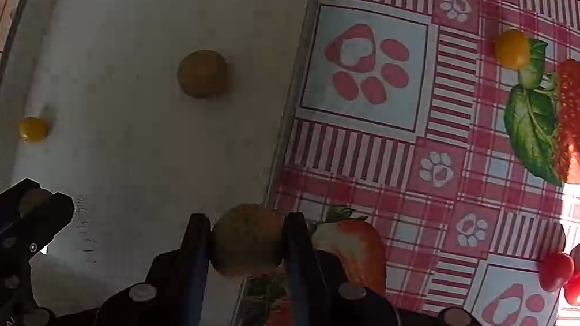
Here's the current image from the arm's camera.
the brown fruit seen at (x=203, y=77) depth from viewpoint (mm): 178
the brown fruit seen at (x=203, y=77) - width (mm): 27
